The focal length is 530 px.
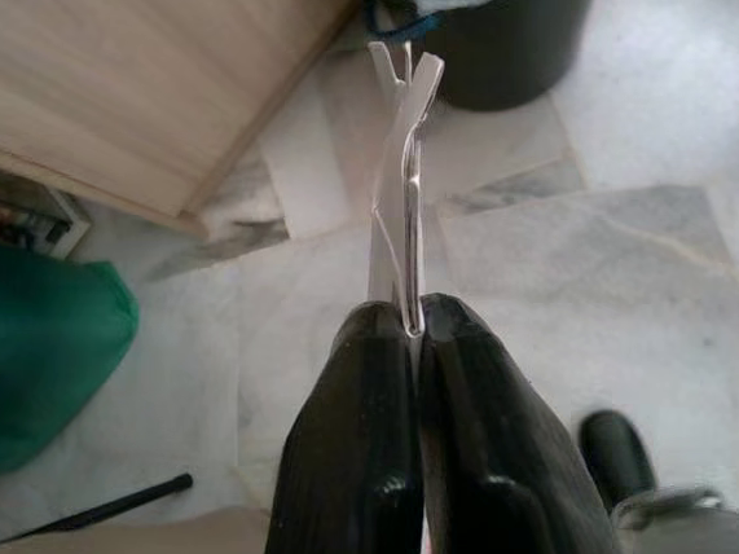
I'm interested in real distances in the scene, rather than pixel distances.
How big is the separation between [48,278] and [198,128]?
0.362 m

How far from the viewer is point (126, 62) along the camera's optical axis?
0.581 m

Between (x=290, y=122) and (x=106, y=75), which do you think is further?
(x=290, y=122)

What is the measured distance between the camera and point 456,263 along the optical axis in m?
0.733

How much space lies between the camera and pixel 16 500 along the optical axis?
932 millimetres

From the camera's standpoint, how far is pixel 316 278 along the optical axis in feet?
2.647

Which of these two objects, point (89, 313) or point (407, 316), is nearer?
point (407, 316)

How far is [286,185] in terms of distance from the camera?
0.853m

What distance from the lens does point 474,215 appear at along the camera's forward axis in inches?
29.05

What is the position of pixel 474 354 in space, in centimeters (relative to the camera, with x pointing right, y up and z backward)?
(1.4, -1.0, -7.1)

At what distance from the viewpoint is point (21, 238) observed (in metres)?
0.914

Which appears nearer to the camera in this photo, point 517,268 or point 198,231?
point 517,268

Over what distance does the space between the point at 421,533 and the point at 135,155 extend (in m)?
0.712

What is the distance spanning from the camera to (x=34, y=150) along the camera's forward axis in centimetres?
57.4

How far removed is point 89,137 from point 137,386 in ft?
1.476

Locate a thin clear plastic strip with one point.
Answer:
[400,188]

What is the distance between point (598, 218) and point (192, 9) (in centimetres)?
55.0

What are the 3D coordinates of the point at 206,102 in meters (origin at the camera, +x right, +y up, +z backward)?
(-0.219, 0.233, -0.708)
